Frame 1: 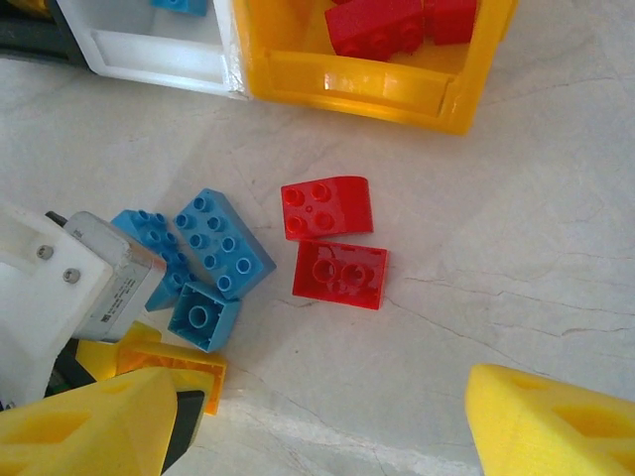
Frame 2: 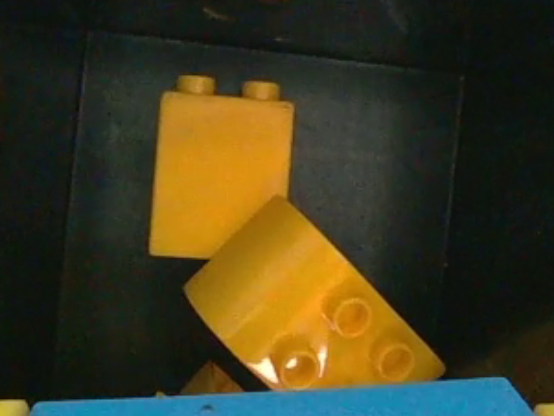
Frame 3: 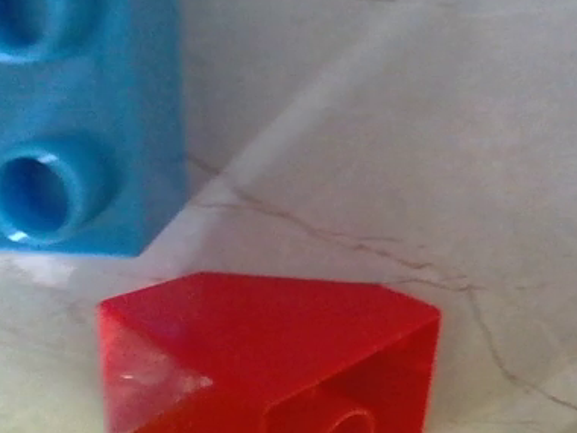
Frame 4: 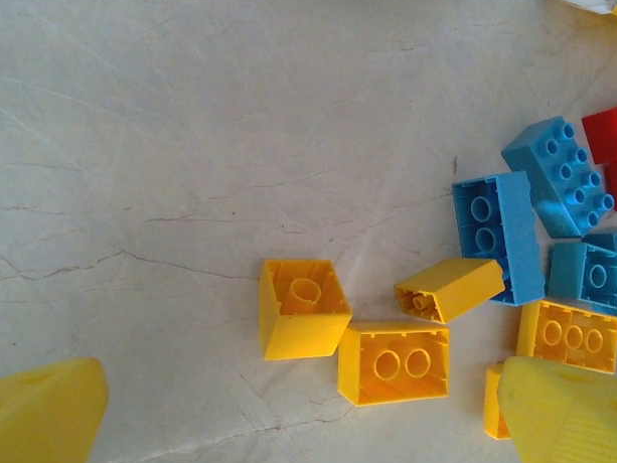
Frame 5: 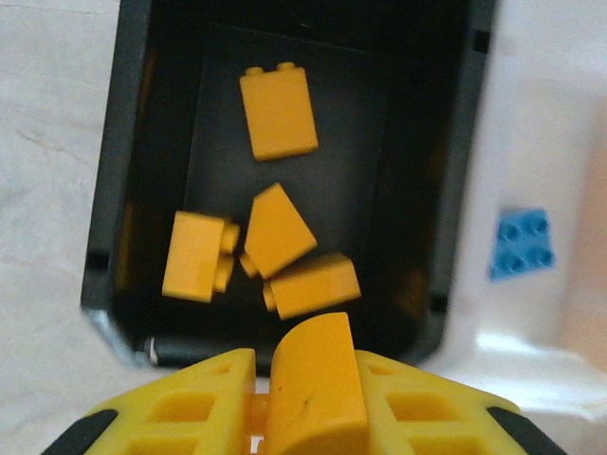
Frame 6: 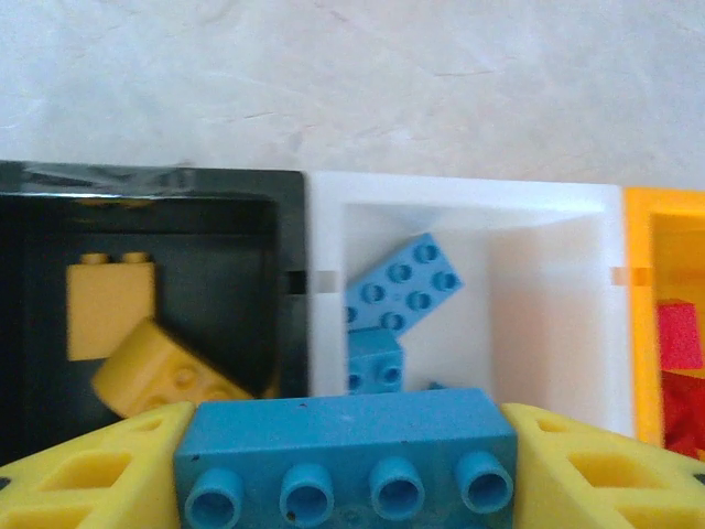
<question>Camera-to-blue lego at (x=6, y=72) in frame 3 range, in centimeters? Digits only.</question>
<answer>5.4</answer>
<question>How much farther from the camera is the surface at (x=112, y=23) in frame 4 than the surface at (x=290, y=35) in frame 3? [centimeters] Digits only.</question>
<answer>8.7</answer>
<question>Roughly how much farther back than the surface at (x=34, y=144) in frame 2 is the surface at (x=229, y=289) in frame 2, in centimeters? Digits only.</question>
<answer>2.1</answer>
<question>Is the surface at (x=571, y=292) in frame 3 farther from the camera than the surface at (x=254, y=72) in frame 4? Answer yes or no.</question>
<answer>No</answer>
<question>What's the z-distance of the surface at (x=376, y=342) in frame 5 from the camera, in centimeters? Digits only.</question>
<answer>16.7</answer>
